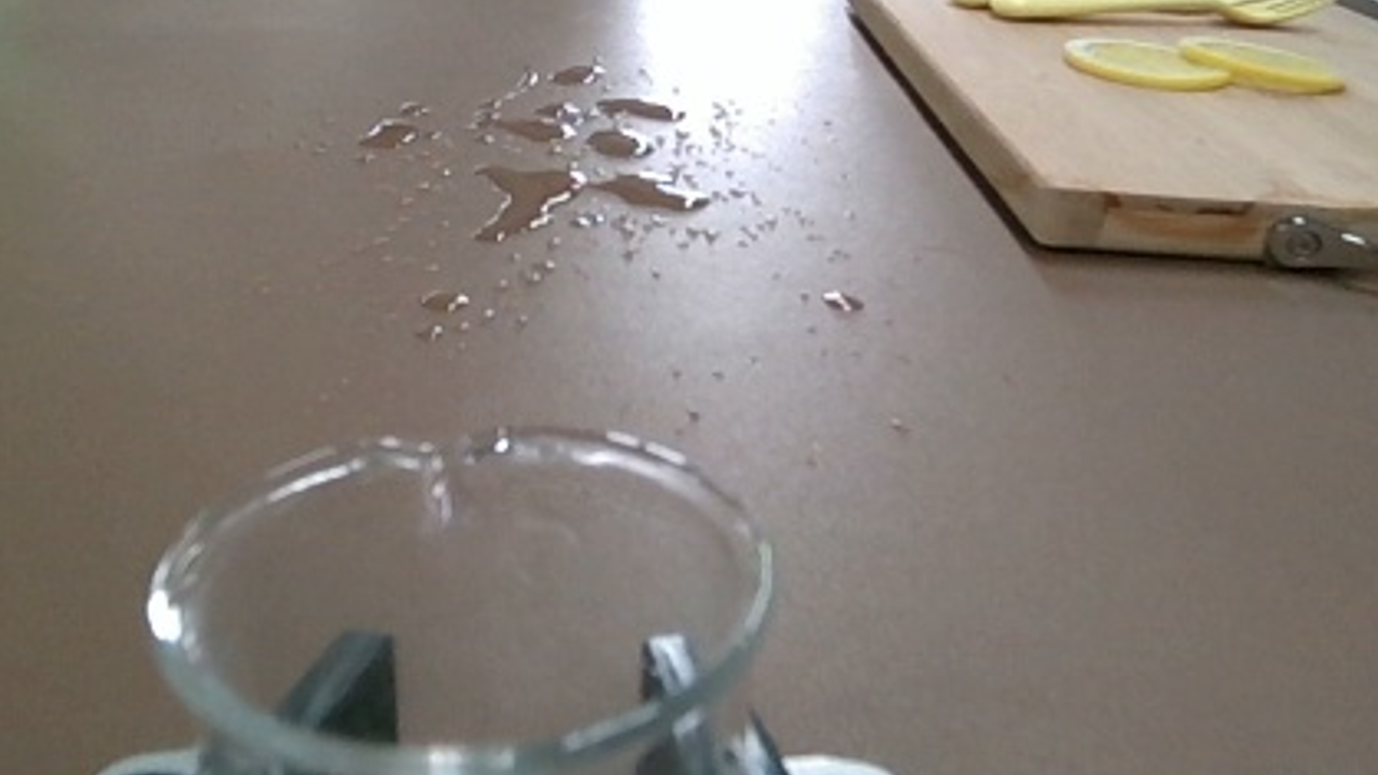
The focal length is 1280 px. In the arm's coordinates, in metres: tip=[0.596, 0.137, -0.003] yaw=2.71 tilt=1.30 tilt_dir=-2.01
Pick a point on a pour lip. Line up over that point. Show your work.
Pour lip: at (436, 486)
Where the gripper would land: (530, 697)
Offset right in the picture ≈ -0.011 m
Offset up in the picture ≈ -0.002 m
Picture right, in the arm's axes = (cos(yaw), sin(yaw)) = (cos(2.71), sin(2.71)) = (-0.908, 0.418)
Picture up, in the arm's axes = (-sin(yaw), cos(yaw)) = (-0.418, -0.908)
Move = offset right × picture right + offset up × picture up = -0.011 × (-0.908, 0.418) + (-0.002) × (-0.418, -0.908) = (0.011, -0.003) m
New position = tip + move = (0.596, 0.137) + (0.011, -0.003) = (0.607, 0.134) m
Length of the move = √(0.011² + (-0.003)²) = 0.011 m
Lined up already (within 0.02 m)? 0.011 < 0.02, so yes
